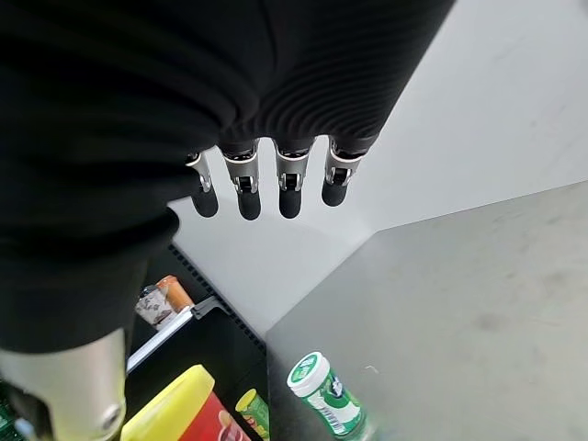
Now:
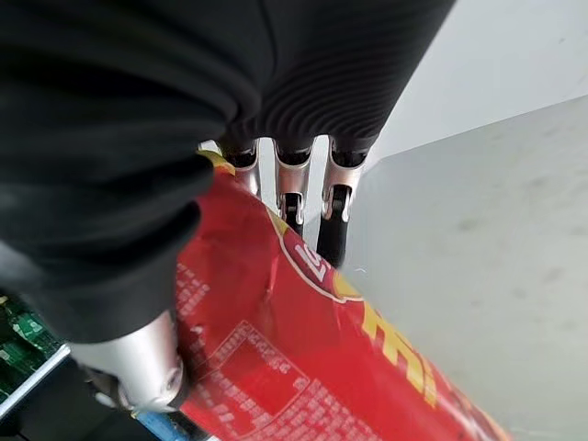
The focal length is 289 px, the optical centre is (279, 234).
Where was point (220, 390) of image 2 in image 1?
out of view
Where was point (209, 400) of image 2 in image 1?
out of view
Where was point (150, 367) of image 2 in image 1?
on the gripper
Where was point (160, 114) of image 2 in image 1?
on the gripper
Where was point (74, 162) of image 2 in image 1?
on the gripper
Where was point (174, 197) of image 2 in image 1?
on the gripper
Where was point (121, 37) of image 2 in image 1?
on the gripper
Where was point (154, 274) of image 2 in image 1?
on the gripper
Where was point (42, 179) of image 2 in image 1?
on the gripper
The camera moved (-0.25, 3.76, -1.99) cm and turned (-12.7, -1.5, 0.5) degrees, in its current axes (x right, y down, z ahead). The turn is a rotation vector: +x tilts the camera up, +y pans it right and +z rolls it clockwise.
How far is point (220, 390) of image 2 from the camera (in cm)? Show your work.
Match in image 1: out of view, so can't triangulate
Depth ~ 9.1 cm
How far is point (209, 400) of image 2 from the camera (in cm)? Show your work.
Match in image 1: out of view, so can't triangulate
Depth ~ 9.2 cm
